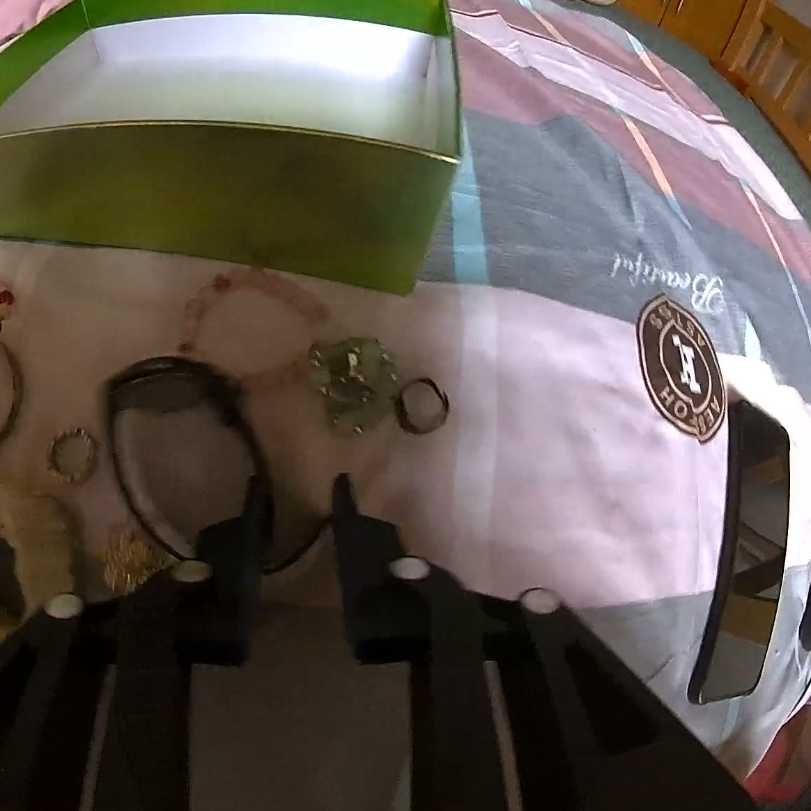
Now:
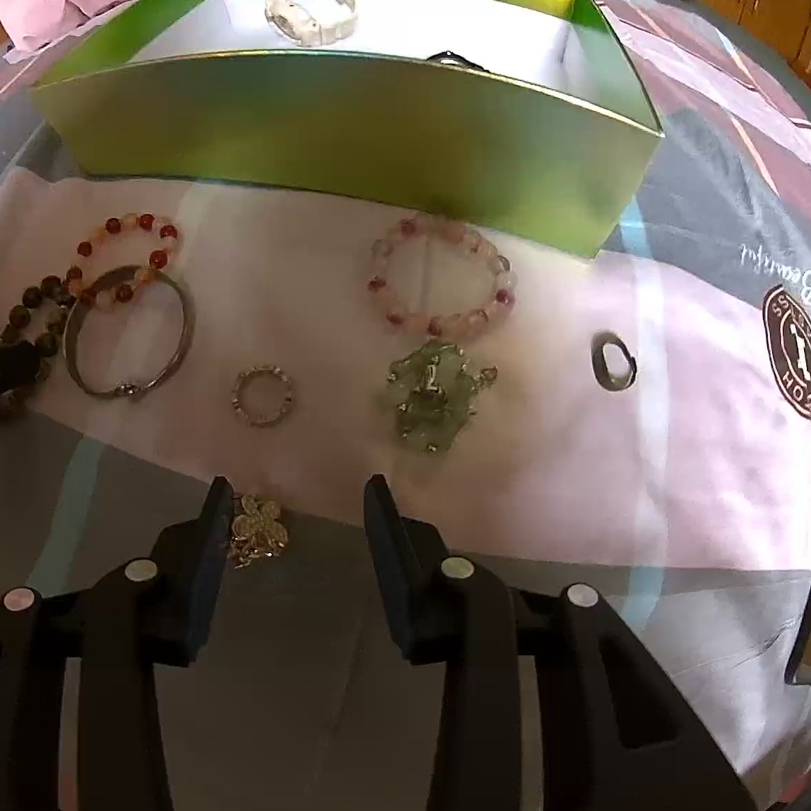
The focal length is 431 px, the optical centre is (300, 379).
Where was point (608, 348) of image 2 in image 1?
[415, 389]
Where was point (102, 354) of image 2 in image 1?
out of view
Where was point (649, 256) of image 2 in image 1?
[485, 283]
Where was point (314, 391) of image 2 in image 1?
[113, 450]
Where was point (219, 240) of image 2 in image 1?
[45, 304]
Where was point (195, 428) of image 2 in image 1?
[23, 484]
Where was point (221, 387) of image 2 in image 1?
[41, 447]
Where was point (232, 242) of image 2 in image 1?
[56, 306]
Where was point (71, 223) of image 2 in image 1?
out of view
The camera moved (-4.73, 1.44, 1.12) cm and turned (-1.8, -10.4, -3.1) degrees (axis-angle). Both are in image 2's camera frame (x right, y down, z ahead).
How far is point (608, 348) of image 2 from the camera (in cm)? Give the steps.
Same point in image 1: (415, 389)
Lens distortion: too large to triangulate
Depth by eye ≈ 13.4 cm
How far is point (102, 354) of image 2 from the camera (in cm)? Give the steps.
Same point in image 1: out of view, so can't triangulate
Depth by eye ≈ 16.6 cm
